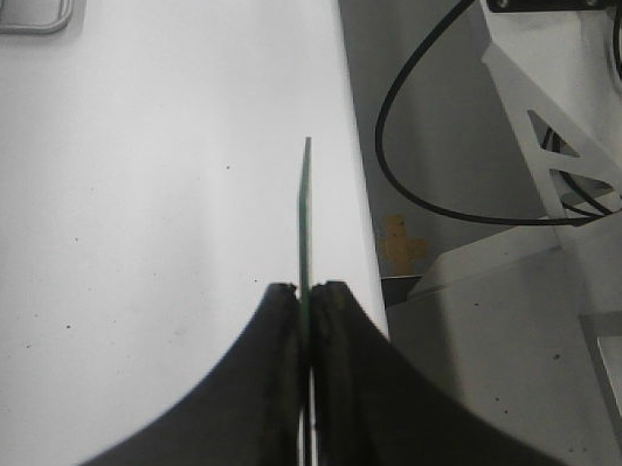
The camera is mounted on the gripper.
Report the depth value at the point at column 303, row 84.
About 14.9 inches
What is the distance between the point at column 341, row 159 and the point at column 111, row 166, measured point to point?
About 5.5 inches
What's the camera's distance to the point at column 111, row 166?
About 13.3 inches
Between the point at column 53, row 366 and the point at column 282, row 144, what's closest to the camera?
The point at column 53, row 366
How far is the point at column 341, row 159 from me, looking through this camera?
About 14.1 inches
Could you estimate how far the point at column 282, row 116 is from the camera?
About 14.4 inches
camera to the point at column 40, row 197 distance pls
About 12.7 inches
